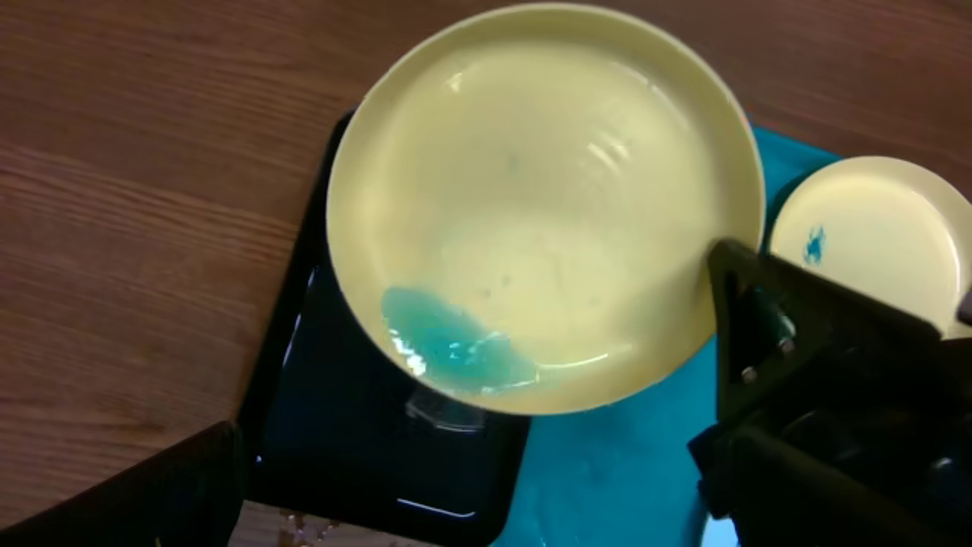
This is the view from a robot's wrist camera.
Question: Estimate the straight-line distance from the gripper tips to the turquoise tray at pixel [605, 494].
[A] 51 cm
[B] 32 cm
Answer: [B]

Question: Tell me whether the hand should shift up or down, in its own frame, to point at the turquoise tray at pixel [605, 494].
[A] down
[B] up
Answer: [A]

